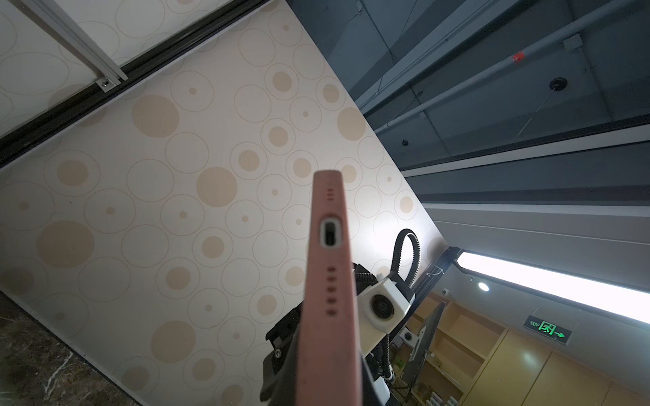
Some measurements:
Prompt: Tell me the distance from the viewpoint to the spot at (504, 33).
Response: Roughly 196.7 centimeters from the viewpoint.

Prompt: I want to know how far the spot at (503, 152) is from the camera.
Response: It's about 162.5 centimeters away.

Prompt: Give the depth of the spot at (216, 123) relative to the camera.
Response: The spot at (216, 123) sits about 63.8 centimeters away.

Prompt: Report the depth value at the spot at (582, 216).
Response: The depth is 153.1 centimeters.

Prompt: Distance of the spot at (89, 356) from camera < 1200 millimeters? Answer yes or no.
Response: Yes

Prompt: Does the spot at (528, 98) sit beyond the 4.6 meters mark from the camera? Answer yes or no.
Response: No

